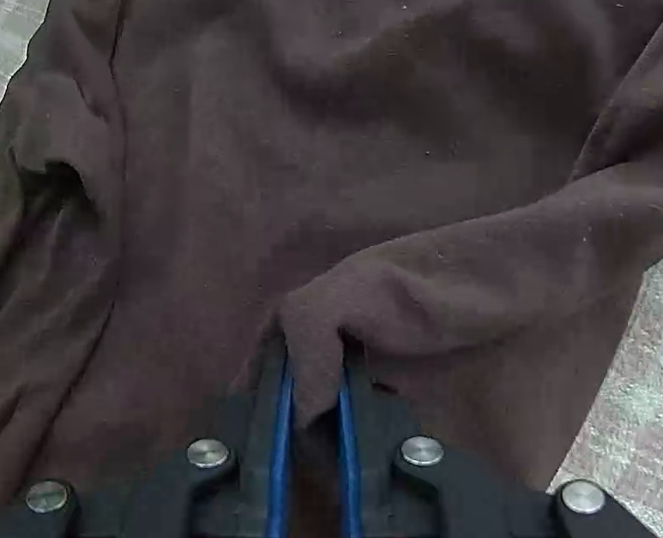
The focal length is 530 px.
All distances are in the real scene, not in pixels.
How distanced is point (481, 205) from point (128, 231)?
129 mm

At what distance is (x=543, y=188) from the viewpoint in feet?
0.546

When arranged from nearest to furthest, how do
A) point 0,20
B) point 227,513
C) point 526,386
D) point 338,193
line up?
point 227,513 < point 526,386 < point 338,193 < point 0,20

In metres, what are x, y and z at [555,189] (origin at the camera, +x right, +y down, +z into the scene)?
(0.075, -0.025, 0.165)

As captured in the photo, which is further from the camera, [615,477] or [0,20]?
[0,20]

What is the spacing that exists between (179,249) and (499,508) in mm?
149

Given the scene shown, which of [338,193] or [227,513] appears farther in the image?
[338,193]

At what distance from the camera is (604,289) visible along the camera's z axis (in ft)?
0.474

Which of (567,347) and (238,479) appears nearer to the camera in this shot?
(238,479)

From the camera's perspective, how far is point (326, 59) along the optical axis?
17.9 cm

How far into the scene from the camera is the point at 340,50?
0.179 metres

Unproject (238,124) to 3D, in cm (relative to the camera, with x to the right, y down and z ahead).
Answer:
(-3.4, -5.3, 18.8)

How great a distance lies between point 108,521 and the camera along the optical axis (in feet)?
0.221

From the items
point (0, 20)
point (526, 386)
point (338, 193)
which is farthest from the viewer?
point (0, 20)

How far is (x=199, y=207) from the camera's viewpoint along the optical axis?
187 mm

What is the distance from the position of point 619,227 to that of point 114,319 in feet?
0.581

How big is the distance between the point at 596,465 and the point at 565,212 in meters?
0.095

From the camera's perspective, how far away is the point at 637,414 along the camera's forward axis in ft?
0.532

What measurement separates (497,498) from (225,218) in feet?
0.461

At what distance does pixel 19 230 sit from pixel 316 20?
5.73 inches

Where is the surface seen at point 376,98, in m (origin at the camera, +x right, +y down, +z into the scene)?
(0.016, -0.060, 0.179)

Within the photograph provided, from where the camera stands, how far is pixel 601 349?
0.516ft

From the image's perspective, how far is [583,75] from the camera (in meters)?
0.158
